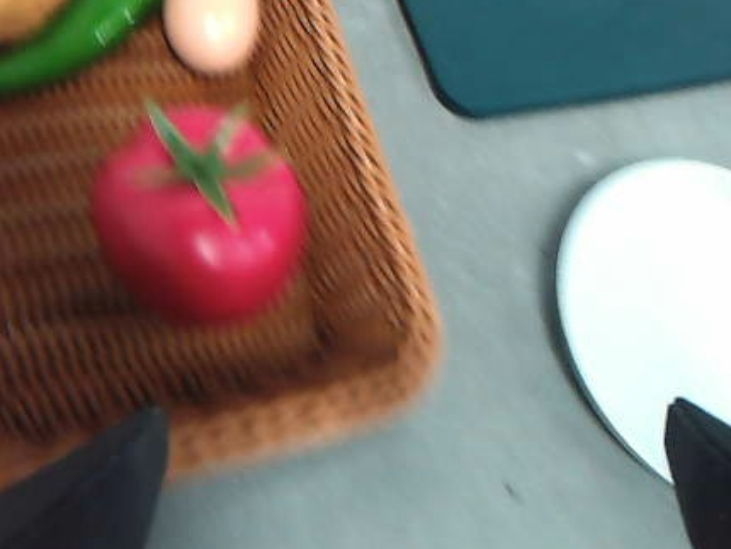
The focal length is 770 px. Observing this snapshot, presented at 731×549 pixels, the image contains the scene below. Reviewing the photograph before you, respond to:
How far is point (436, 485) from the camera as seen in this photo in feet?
1.111

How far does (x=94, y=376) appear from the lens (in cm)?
32.0

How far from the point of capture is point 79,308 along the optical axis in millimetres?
329

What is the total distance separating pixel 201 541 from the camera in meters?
0.311

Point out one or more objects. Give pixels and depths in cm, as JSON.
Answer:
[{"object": "egg", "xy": [211, 16], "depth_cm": 35.5}, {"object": "wicker basket", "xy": [374, 240], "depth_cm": 31.6}]

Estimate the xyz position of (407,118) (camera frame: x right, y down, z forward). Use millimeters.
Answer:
(22, -85, 414)

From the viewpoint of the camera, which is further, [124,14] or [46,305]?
[124,14]

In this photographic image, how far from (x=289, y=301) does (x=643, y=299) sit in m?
0.184

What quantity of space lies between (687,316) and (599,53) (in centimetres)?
17.3

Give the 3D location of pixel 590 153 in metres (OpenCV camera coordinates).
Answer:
(0.129, -0.069, 0.432)

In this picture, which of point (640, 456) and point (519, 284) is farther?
point (519, 284)

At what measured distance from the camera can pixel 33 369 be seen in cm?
31.6

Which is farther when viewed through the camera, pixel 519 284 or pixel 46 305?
pixel 519 284

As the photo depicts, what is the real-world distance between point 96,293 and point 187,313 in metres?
0.063

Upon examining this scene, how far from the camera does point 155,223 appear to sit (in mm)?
276

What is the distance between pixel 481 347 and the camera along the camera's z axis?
0.369m

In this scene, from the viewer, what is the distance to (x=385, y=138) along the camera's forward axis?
0.405 m

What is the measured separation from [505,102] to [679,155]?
0.114 meters
